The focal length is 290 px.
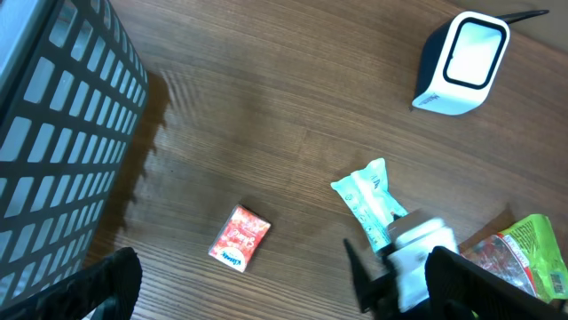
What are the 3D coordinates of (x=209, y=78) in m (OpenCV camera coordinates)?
(-0.106, -0.116, 0.407)

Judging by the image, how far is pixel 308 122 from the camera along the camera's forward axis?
42.6 centimetres

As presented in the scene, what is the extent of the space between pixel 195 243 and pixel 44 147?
0.24 meters

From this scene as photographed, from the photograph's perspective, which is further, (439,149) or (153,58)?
(439,149)

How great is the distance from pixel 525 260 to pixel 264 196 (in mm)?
407

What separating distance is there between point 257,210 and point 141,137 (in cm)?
18.8

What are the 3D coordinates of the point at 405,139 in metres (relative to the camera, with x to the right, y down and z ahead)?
(0.187, -0.034, 0.448)

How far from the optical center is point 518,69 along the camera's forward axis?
19.18 inches

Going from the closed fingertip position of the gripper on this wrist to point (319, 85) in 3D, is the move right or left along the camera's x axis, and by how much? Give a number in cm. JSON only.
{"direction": "right", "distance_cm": 5.3}

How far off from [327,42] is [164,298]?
432mm

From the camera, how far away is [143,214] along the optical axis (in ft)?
1.26

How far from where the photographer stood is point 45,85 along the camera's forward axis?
17.3cm

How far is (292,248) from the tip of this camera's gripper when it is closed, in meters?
0.33

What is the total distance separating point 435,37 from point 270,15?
245mm

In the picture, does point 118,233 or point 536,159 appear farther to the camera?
point 536,159

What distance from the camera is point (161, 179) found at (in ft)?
1.28

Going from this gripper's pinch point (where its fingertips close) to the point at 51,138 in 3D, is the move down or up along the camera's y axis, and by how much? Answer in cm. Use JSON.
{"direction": "up", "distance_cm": 4.9}

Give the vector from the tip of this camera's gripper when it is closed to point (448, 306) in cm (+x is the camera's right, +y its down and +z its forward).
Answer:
(4.9, 0.9, -1.2)

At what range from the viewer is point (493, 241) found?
443 millimetres

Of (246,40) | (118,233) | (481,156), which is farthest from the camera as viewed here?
(481,156)

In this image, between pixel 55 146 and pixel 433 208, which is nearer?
pixel 55 146

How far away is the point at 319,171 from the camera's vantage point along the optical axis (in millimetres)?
424

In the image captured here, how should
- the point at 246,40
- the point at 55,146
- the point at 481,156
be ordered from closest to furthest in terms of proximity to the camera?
the point at 55,146 < the point at 246,40 < the point at 481,156

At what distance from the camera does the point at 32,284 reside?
0.784ft

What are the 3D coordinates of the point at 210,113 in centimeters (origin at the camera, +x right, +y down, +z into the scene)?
(-10.4, -6.7, 40.5)

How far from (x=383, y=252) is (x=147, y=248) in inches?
12.07

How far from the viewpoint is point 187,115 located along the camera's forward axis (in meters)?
0.40
